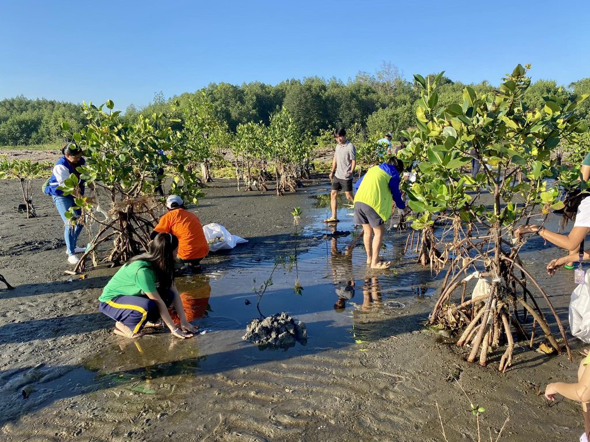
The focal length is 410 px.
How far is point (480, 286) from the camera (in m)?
3.688
